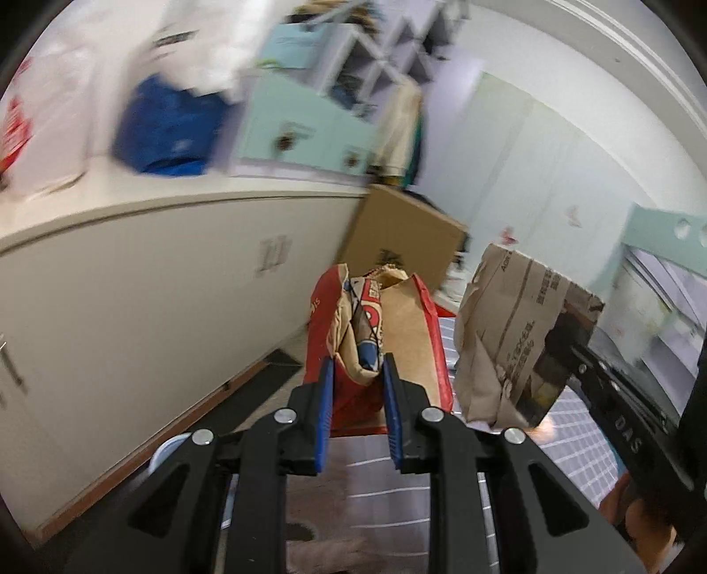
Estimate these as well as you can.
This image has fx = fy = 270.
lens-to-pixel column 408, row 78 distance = 40 inches
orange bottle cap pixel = Not in frame
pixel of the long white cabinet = column 132, row 282
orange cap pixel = Not in the image
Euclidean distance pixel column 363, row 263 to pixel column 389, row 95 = 33 inches
